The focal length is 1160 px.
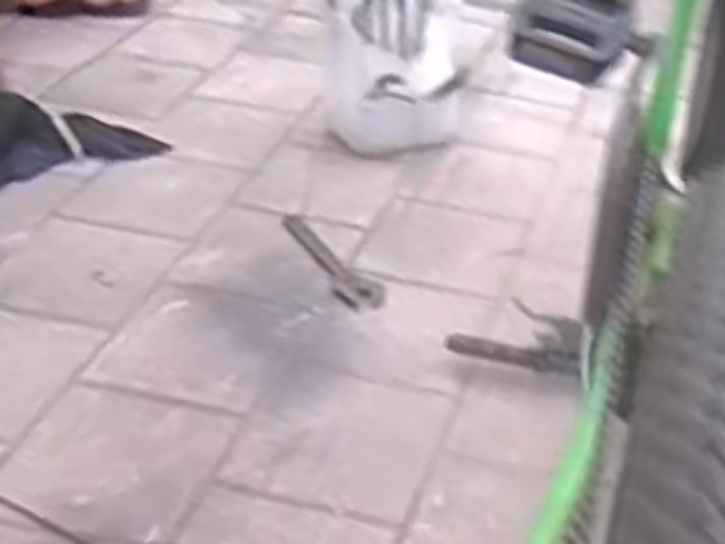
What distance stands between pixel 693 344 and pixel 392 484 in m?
1.12

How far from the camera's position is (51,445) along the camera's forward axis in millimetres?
1472

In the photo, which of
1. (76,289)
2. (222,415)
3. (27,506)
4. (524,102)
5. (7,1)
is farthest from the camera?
(7,1)

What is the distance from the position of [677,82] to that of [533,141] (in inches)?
36.03

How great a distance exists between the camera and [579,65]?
90.3cm

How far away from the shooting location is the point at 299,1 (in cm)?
264.1

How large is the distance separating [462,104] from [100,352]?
85.9 cm

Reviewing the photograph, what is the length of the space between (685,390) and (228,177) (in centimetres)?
174.2

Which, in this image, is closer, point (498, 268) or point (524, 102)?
point (498, 268)

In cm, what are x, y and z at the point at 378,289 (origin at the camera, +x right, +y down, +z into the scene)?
(2.6, 2.6, 176.7)

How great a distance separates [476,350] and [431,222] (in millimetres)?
363

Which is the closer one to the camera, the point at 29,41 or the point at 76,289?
the point at 76,289

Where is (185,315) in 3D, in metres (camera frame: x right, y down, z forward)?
(-0.246, 0.061, 1.691)

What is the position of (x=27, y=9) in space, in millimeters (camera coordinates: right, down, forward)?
(-709, -564, 2591)

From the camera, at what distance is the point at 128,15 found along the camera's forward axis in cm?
273.8

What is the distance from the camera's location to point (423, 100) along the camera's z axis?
83.01 inches

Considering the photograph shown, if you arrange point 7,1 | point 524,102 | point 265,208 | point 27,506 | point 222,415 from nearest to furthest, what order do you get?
1. point 27,506
2. point 222,415
3. point 265,208
4. point 524,102
5. point 7,1

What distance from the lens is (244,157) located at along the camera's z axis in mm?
2042

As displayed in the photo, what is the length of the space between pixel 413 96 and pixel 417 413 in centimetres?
75.4

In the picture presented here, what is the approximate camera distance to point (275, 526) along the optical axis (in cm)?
138.7

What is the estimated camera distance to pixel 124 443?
1488mm

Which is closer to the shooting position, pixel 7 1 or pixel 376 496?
pixel 376 496

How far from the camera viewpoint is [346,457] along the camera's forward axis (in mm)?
1480
